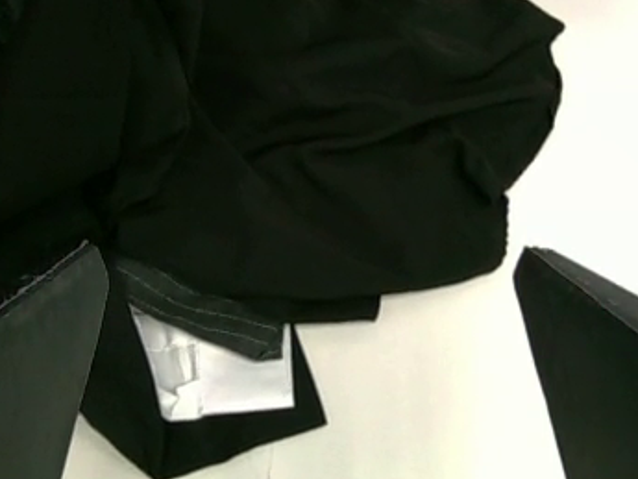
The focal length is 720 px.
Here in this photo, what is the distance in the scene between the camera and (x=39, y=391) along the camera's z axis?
0.386ft

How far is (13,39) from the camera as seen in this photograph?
0.282 m

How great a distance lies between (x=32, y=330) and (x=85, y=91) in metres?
0.213

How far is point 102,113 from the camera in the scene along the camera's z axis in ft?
1.044

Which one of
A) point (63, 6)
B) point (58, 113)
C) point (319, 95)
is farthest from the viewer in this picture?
point (319, 95)

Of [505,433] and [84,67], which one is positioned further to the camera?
[505,433]

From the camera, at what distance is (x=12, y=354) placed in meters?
0.107

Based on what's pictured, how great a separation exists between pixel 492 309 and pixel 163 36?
318mm

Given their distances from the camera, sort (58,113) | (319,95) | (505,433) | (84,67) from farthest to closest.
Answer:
(319,95) → (505,433) → (58,113) → (84,67)

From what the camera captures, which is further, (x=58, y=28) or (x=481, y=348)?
(x=481, y=348)

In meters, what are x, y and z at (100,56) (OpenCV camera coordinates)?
(-0.089, -0.075, 0.288)

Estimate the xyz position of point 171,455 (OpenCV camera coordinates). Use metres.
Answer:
(-0.086, 0.126, 0.434)

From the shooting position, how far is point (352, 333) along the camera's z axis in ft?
1.628

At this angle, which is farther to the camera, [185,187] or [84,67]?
[185,187]

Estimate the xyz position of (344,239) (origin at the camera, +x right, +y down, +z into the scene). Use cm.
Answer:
(1.8, -0.1, 50.3)

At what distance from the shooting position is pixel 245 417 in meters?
0.451

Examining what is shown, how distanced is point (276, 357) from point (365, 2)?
0.309 m

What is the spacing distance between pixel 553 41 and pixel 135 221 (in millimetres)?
425

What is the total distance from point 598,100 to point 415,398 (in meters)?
0.337

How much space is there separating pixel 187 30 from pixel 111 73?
4.3 centimetres

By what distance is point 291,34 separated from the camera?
535 millimetres

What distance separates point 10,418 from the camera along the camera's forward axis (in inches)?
4.23

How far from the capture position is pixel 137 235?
1.472ft
